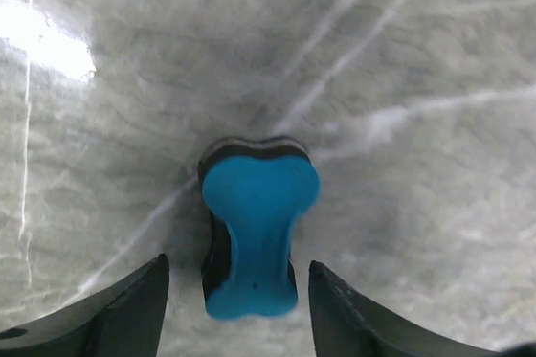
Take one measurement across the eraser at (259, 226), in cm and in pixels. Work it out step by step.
Physical span ≈ 6.9 cm
Endpoints: (257, 140), (263, 315)
Span in the image = √((263 - 257)² + (315 - 140)²) = 175 px
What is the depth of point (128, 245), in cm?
14.9
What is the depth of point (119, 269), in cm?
15.5
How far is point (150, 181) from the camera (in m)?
0.134
